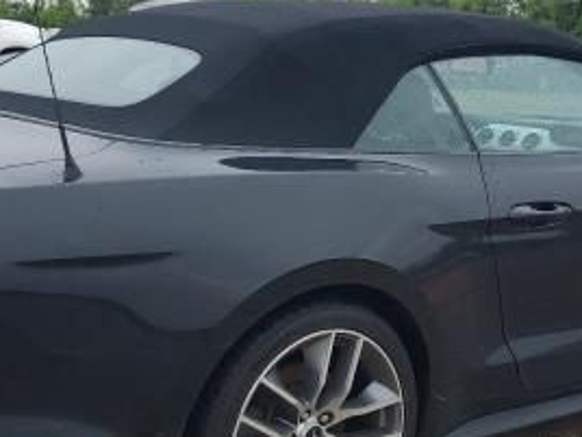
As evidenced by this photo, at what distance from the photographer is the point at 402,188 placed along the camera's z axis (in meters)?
3.28

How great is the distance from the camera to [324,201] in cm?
309

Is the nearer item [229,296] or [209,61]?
[229,296]

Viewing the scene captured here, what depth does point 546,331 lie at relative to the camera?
366 cm

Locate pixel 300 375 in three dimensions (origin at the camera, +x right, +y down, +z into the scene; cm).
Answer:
(3, 40, 313)

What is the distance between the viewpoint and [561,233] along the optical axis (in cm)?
365

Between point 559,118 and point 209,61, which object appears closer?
point 209,61

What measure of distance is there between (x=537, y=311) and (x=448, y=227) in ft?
1.57

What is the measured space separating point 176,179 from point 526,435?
76.0 inches

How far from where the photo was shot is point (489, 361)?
3500 millimetres

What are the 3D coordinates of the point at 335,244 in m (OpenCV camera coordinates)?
(0.11, 0.07, 3.05)

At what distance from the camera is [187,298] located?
2.79 metres

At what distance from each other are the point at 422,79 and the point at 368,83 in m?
0.22

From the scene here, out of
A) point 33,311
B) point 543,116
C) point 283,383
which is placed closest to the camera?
point 33,311

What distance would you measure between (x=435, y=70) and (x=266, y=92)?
0.59 meters

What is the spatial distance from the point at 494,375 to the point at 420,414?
0.27 meters

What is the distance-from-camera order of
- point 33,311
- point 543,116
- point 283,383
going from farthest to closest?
point 543,116, point 283,383, point 33,311

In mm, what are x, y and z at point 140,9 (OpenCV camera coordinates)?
(-491, -676, 4053)

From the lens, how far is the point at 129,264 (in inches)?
108

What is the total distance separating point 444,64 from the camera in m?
3.65

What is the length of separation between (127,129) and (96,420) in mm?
817

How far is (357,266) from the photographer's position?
3.10 m
